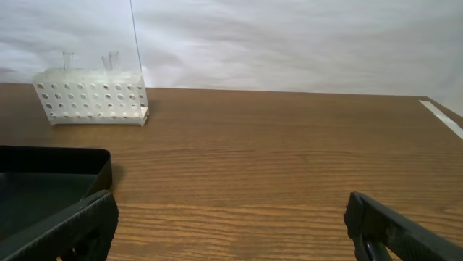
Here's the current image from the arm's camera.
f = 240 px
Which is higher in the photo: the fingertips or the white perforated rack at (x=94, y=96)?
the white perforated rack at (x=94, y=96)

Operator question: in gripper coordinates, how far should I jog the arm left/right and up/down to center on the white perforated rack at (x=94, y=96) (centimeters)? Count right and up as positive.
[-25.5, -7.2]

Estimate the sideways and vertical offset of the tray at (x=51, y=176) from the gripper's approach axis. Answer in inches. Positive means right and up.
[-10.3, -5.5]

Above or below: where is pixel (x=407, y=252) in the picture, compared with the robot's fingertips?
below

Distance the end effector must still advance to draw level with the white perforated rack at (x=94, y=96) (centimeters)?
33.2

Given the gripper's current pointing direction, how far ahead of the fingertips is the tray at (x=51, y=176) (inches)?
7.4

